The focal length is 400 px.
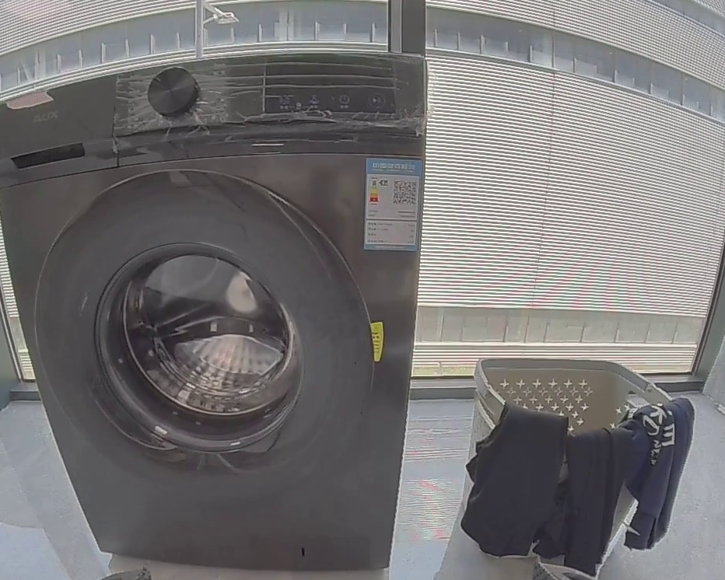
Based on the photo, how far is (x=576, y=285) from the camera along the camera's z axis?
1.428 meters

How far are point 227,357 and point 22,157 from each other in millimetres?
408

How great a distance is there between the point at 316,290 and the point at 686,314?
70.11 inches

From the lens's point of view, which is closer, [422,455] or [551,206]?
[422,455]

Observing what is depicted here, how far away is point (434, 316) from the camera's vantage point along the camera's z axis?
1.402 metres

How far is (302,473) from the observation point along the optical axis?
22.59 inches

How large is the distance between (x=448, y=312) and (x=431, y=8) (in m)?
0.992

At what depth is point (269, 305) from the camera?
52.2 cm

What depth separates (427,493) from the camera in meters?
0.891

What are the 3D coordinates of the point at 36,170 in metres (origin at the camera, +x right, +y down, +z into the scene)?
(-0.425, -0.180, 0.444)

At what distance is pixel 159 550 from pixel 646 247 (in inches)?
71.84

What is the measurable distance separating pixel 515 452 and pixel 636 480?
0.280m

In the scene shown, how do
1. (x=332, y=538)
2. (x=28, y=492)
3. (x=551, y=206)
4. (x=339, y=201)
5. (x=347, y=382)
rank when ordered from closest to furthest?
(x=339, y=201) → (x=347, y=382) → (x=332, y=538) → (x=28, y=492) → (x=551, y=206)

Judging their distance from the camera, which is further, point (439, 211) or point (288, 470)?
point (439, 211)

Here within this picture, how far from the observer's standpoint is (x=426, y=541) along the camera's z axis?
73.4 cm

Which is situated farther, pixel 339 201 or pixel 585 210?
pixel 585 210

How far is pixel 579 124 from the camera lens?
1.290 meters

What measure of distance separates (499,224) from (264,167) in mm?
1050

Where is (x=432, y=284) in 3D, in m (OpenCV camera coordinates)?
(0.234, -0.019, 1.374)

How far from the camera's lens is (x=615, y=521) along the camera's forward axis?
645 millimetres

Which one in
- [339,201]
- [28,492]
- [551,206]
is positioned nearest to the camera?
[339,201]

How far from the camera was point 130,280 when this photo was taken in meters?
0.498

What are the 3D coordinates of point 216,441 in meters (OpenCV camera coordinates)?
(-0.222, 0.225, 0.559)
